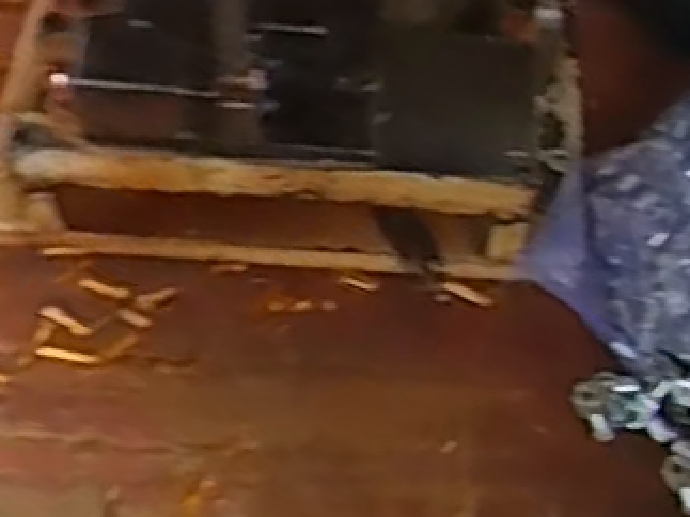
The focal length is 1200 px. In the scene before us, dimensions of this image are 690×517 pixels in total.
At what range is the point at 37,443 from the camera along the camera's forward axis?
558 mm

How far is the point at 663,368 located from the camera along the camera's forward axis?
557mm

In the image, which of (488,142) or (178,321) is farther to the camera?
(178,321)

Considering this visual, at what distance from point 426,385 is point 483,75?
0.15 meters

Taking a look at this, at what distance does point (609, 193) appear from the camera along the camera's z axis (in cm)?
59.6

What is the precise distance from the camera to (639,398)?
0.56 m

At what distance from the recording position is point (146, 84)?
511mm

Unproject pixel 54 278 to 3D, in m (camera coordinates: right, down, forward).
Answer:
(-0.144, 0.010, 0.596)

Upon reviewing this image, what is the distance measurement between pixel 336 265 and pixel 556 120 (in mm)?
145

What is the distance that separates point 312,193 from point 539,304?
0.409 ft

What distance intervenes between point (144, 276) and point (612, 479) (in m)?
0.24

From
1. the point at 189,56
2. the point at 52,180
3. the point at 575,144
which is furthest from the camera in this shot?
the point at 575,144

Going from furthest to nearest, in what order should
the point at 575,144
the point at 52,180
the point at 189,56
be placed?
the point at 575,144 > the point at 52,180 > the point at 189,56

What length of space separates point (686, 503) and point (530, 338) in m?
0.10

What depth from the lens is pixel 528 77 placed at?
55.7 cm

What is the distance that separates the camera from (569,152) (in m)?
0.62

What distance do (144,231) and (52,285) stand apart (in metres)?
0.05

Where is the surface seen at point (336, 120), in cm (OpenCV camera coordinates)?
(-0.4, -6.1, 53.0)

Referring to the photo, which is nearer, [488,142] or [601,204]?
[488,142]

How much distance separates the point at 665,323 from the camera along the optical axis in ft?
1.82

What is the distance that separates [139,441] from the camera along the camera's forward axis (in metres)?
0.56

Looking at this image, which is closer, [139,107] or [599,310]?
[139,107]

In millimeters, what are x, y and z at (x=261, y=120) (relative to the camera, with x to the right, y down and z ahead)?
(-36, -60, 523)
